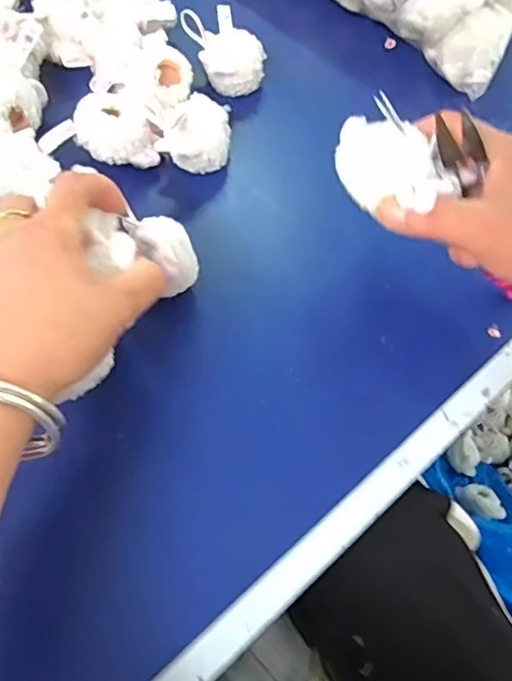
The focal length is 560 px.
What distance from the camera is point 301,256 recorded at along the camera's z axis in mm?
417

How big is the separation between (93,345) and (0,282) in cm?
5.7

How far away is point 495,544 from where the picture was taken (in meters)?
0.757

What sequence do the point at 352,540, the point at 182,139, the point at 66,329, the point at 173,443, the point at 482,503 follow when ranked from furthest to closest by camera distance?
the point at 482,503 → the point at 182,139 → the point at 173,443 → the point at 352,540 → the point at 66,329

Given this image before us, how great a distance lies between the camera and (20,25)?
1.440ft

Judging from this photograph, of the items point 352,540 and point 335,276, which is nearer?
point 352,540

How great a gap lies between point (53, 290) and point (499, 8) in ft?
1.456

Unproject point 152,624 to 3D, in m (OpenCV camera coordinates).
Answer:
(-0.063, 0.173, 0.342)

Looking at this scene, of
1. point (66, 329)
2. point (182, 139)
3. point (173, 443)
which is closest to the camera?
point (66, 329)

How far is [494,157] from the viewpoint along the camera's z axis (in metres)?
0.303

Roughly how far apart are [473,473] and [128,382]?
67.9 centimetres

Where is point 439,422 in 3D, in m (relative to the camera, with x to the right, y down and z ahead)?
(0.120, 0.054, 0.368)

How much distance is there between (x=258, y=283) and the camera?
0.411 meters

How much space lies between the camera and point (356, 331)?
0.415m

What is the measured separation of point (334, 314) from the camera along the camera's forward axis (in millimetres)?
414

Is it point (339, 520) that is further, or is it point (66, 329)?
point (339, 520)

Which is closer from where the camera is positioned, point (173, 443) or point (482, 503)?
point (173, 443)

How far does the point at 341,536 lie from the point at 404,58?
43.1 centimetres

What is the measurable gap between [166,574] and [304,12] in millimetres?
527

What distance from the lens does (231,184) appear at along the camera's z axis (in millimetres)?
449

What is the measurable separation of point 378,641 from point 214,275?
285 millimetres

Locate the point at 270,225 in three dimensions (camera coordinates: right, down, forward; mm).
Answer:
(11, -89, 430)

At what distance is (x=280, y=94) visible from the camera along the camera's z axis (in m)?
0.503
